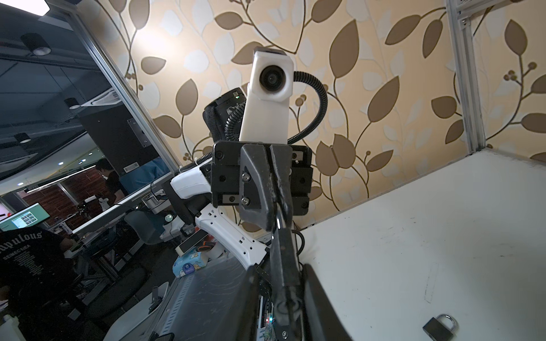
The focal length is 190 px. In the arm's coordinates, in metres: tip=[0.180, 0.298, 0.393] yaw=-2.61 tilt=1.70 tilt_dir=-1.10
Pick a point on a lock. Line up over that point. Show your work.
Lock: pixel (435, 328)
Spot straight below the gripper: (277, 274)
Error right in the image: about 0.132 m
Error up in the image: about 0.157 m, after correcting for the viewing angle (in raw pixels, the point is below the landing spot)
Image right, in the arm's axes = (cos(yaw), sin(yaw)) = (cos(-2.61), sin(-2.61)) = (-0.862, -0.507)
Image up, in the arm's axes = (-sin(yaw), cos(yaw)) = (0.507, -0.862)
Move = error right * image right + error up * image up = 0.132 * (-0.862, -0.507) + 0.157 * (0.507, -0.862) = (-0.034, -0.202) m
Target = tip + move = (0.180, 0.298) + (-0.034, -0.202) = (0.146, 0.096) m
Distance to move = sqrt((-0.034)^2 + (-0.202)^2) = 0.205 m
Lined up already (within 0.02 m)? 0.205 >= 0.02, so no
